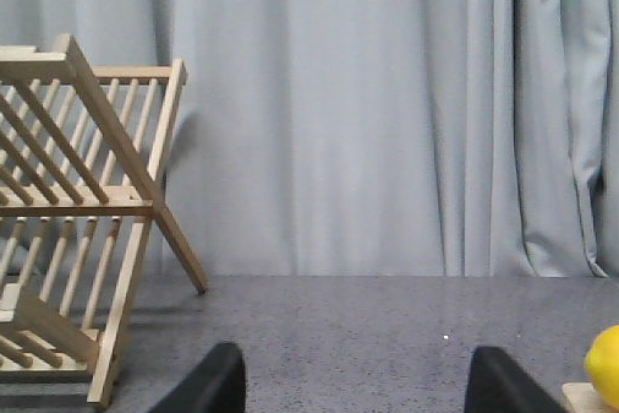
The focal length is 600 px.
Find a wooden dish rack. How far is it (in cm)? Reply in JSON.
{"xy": [31, 196], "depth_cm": 55.4}
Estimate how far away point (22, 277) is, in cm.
54.9
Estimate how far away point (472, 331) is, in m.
0.613
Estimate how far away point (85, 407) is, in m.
0.474
